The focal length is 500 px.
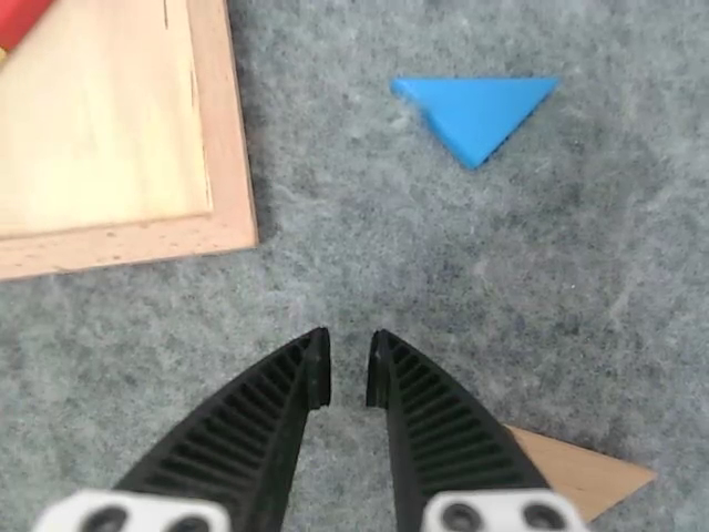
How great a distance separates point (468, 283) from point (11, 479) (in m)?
0.138

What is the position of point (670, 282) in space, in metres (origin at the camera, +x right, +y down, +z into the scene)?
(0.096, 0.005, 0.159)

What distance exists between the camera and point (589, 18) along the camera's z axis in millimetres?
156

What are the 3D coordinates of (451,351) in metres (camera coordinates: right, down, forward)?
(0.025, 0.026, 0.150)

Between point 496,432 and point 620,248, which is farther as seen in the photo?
point 620,248

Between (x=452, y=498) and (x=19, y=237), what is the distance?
12.1 cm

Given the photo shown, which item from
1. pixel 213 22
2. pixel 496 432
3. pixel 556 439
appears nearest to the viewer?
pixel 496 432

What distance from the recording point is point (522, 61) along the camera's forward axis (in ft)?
0.502

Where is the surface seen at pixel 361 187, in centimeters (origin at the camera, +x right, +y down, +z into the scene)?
(-0.2, -2.3, 14.7)

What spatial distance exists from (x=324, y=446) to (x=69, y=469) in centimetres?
6.9

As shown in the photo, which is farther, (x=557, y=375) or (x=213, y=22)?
(x=557, y=375)

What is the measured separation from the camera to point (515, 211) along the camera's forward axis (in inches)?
6.00

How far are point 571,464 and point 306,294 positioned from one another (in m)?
0.093

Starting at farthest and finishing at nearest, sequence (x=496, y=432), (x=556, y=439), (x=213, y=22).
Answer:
(x=556, y=439) → (x=213, y=22) → (x=496, y=432)

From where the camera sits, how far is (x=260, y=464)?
85 millimetres

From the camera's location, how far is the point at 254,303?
0.143 metres

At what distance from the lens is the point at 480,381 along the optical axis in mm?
151

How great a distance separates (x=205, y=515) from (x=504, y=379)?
10.4 cm

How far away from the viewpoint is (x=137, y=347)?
0.456 feet

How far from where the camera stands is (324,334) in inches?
4.84

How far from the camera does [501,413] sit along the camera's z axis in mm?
152

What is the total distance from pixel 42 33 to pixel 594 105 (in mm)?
160

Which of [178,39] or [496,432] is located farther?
[178,39]
